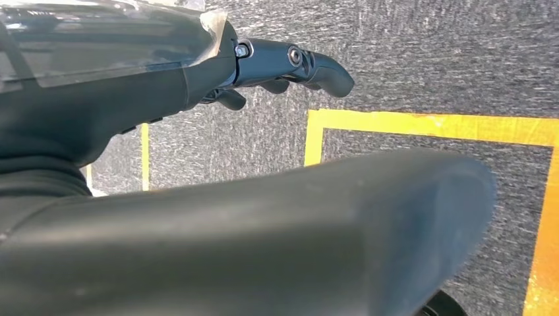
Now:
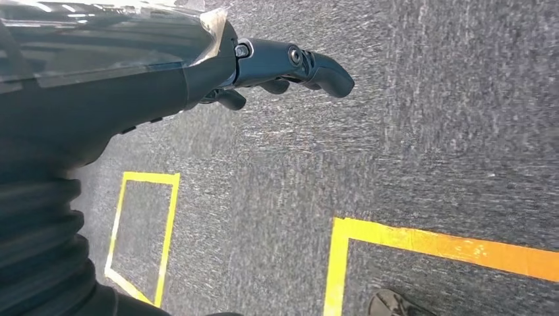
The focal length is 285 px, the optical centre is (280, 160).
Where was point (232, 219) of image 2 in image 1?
[208, 124]
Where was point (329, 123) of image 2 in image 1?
[300, 12]
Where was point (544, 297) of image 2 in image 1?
[486, 156]
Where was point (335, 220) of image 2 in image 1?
[310, 112]
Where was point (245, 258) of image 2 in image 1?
[225, 159]
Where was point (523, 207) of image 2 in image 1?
[482, 79]
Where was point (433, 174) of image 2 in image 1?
[404, 57]
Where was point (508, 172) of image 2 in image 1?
[474, 46]
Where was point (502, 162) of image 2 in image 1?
[469, 37]
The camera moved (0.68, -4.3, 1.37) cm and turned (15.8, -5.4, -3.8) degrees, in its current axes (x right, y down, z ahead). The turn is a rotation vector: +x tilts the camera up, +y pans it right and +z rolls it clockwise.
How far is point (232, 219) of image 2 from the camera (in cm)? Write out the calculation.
Same point in image 1: (208, 124)
Lens distortion: small
Corrected for the turn = (208, 124) rotated by (-15.8, 5.4, 3.8) degrees = (236, 199)
Parallax in y = 199 - 219 = -20 px
Pixels from centre = 199 - 160 = 39 px
Depth = (focal length × move down - pixels from centre × move ahead) / parallax = (285 × (-4.3) - 39 × 1.37) / (-20) = (-1225.5 - 53.43) / (-20) = -1278.93 / (-20) = 63.9 cm
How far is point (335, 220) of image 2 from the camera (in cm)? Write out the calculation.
Same point in image 1: (310, 112)
Lens distortion: small
Corrected for the turn = (310, 112) rotated by (-15.8, 5.4, 3.8) degrees = (338, 194)
Parallax in y = 194 - 220 = -26 px
Pixels from centre = 194 - 160 = 34 px
Depth = (focal length × move down - pixels from centre × move ahead) / parallax = (285 × (-4.3) - 34 × 1.37) / (-26) = (-1225.5 - 46.58) / (-26) = -1272.08 / (-26) = 48.9 cm
